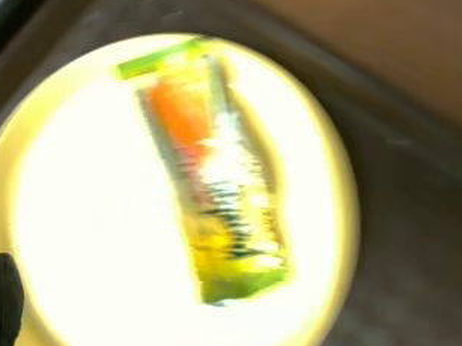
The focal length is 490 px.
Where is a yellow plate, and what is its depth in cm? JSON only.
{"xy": [53, 223], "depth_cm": 25.3}
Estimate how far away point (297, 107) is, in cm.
24.4
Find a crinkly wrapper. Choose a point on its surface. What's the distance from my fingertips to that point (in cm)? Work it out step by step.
Where the fingertips would meet: at (242, 296), depth ≈ 9.5 cm
Crinkly wrapper: at (215, 173), depth ≈ 24.4 cm
Forward = object depth - fingertip depth = 24.4 - 9.5 = 14.9 cm
Right of the fingertips ≈ -1.4 cm
Down from the fingertips ≈ -0.6 cm
Distance = √(forward² + right² + down²) = √(14.9² + (-1.4)² + (-0.6)²) = 15.0 cm
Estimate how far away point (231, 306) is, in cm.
23.5
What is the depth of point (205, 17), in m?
0.280
